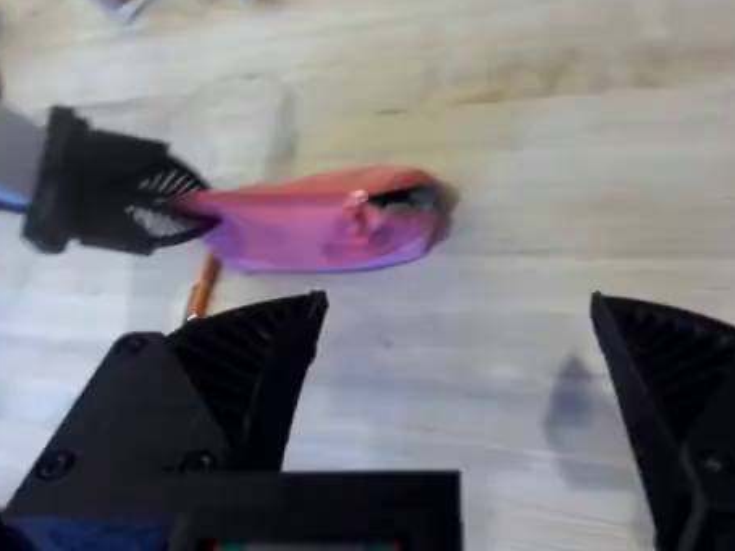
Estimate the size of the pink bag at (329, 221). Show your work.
True size: about 20.3 cm
Edges: (203, 237), (437, 209)
Size in the image = sqrt((437 - 203)^2 + (237 - 209)^2) = 236 px
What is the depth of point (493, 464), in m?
0.429
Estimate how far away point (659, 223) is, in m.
0.429
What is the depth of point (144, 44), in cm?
68.7
